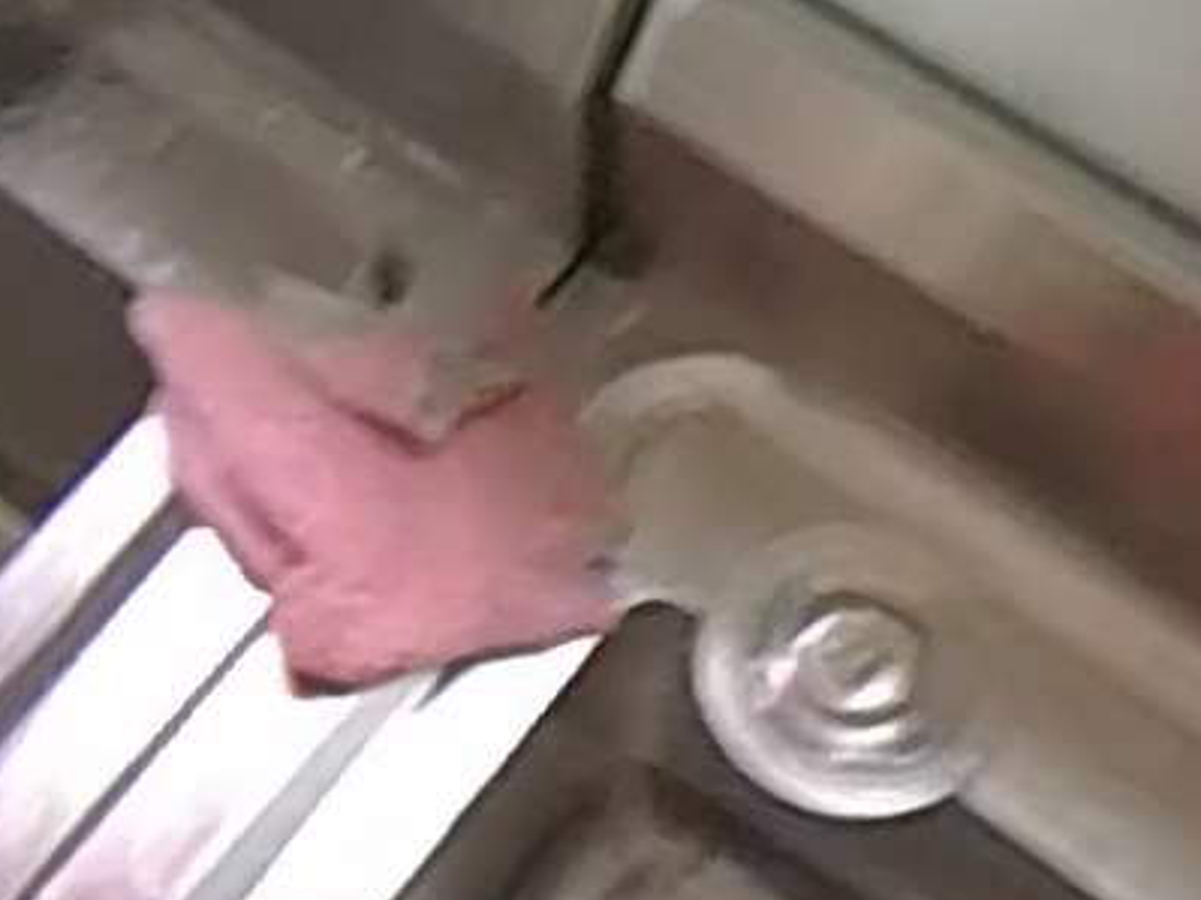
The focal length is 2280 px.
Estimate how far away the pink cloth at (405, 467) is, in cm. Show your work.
Edge pixels: (178, 492), (612, 492)
Actual size ≈ 12.7 cm
Size in pixels = 612 - 178 = 434 px
Distance from the camera = focal length × actual size / size in pixels = 2280 × 12.7 / 434 = 66.7 cm
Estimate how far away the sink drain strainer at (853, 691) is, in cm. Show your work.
Edge pixels: (834, 525), (834, 819)
Actual size ≈ 8.4 cm
Size in pixels = 819 - 525 = 294 px
Distance from the camera = focal length × actual size / size in pixels = 2280 × 8.4 / 294 = 65.1 cm
